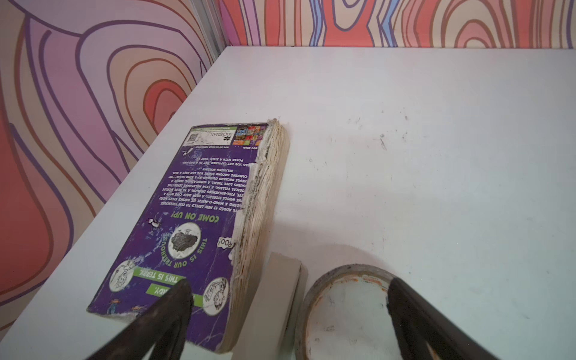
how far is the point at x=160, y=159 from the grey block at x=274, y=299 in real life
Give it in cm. about 22.8 centimeters
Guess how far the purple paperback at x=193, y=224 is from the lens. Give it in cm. about 18.0 centimeters
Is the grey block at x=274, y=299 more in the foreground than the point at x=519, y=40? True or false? true
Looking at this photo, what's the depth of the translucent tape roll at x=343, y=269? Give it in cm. about 14.8 centimeters
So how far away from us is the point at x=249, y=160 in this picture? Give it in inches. about 8.2 inches
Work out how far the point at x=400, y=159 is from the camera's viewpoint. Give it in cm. about 22.3 centimeters
